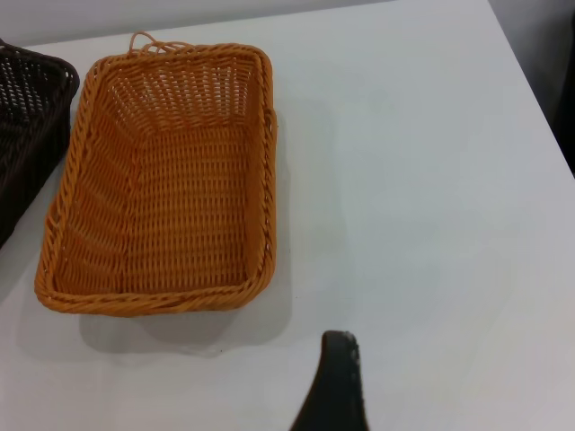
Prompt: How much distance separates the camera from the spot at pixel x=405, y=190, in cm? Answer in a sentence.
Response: The depth of the spot at pixel x=405, y=190 is 56.5 centimetres.

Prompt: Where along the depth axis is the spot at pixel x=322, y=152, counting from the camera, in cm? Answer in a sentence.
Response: Relative to the camera, the spot at pixel x=322, y=152 sits at a depth of 60.0 centimetres.

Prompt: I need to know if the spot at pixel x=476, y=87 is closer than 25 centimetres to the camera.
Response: no

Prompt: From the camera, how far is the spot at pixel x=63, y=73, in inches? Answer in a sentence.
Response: In this image, the depth of the spot at pixel x=63, y=73 is roughly 24.0 inches.

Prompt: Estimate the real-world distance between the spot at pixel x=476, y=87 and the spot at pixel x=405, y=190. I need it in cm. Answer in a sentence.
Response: The real-world distance between the spot at pixel x=476, y=87 and the spot at pixel x=405, y=190 is approximately 16.8 centimetres.

